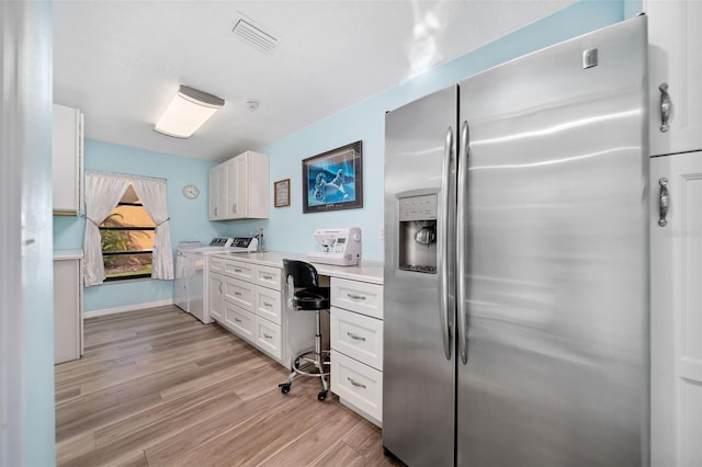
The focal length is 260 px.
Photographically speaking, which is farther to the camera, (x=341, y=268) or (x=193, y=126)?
(x=193, y=126)

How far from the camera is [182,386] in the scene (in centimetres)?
203

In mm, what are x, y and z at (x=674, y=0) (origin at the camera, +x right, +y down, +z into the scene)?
(1072, -774, 867)

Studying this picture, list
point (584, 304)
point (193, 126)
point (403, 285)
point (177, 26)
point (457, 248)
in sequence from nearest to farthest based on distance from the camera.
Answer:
point (584, 304), point (457, 248), point (403, 285), point (177, 26), point (193, 126)

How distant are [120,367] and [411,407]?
8.36 ft

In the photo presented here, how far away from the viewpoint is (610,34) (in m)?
0.81

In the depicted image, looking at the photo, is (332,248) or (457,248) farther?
(332,248)

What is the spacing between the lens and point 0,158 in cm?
31

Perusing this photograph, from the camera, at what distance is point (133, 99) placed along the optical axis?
8.20 ft

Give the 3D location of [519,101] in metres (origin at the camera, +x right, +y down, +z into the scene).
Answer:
(0.61, -0.48, 0.95)

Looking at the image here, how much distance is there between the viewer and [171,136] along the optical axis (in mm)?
3381

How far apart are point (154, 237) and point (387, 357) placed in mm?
4340

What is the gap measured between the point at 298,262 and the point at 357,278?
1.62ft

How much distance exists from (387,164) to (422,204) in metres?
0.30

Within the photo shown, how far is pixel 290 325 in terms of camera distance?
225cm

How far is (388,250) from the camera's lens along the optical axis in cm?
136

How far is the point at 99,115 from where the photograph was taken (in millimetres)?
2850

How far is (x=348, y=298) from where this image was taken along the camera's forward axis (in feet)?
5.60

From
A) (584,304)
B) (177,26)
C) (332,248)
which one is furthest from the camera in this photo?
(332,248)

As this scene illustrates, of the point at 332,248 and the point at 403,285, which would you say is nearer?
the point at 403,285

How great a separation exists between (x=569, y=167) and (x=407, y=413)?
128cm

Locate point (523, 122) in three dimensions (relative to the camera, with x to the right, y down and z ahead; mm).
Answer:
(623, -402, 942)

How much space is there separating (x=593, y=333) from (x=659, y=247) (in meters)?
0.37
